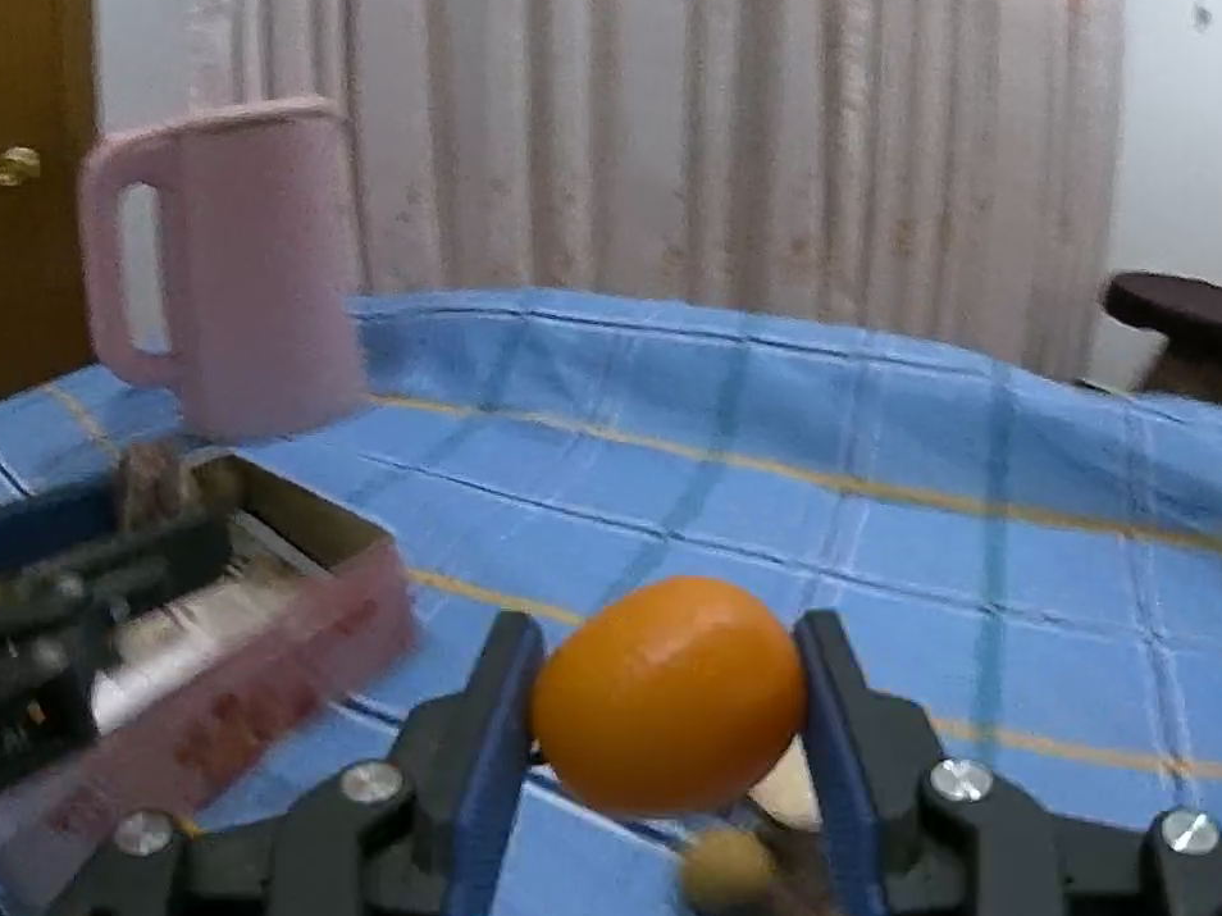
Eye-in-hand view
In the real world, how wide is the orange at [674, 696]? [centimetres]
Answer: 3.7
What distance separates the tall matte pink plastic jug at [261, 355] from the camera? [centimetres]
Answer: 45.5
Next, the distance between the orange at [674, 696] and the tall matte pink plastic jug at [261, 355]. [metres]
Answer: 0.449
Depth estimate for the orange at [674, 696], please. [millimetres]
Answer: 97
